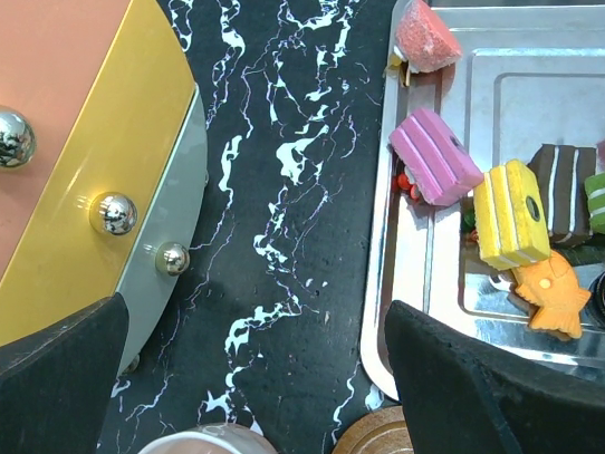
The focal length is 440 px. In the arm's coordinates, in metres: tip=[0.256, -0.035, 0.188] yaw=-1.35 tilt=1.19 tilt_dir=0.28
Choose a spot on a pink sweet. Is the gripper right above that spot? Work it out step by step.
Pink sweet: at (434, 156)
Going straight down, the gripper lands at: (297, 355)
Offset right in the picture ≈ 0.100 m
Offset up in the picture ≈ 0.128 m
Picture right, in the arm's axes = (cos(yaw), sin(yaw)) = (cos(-1.35), sin(-1.35)) = (0.219, -0.976)
Picture up, in the arm's axes = (-sin(yaw), cos(yaw)) = (0.976, 0.219)
Move = offset right * picture right + offset up * picture up = 0.100 * (0.219, -0.976) + 0.128 * (0.976, 0.219) = (0.147, -0.070) m
New position = tip + move = (0.256, -0.035) + (0.147, -0.070) = (0.403, -0.105) m
Length of the move = sqrt(0.147^2 + (-0.070)^2) = 0.163 m
Lined up (within 0.02 m)? 0.163 >= 0.02, so no
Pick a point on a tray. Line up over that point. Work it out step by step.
Tray: at (536, 79)
Going straight down, the gripper lands at: (297, 355)
Offset right in the picture ≈ 0.193 m
Offset up in the picture ≈ 0.208 m
Picture right, in the arm's axes = (cos(yaw), sin(yaw)) = (cos(-1.35), sin(-1.35)) = (0.219, -0.976)
Picture up, in the arm's axes = (-sin(yaw), cos(yaw)) = (0.976, 0.219)
Move = offset right * picture right + offset up * picture up = 0.193 * (0.219, -0.976) + 0.208 * (0.976, 0.219) = (0.245, -0.143) m
New position = tip + move = (0.256, -0.035) + (0.245, -0.143) = (0.501, -0.178) m
Length of the move = sqrt(0.245^2 + (-0.143)^2) = 0.284 m
Lined up before the move (within 0.02 m)? 0.284 >= 0.02, so no
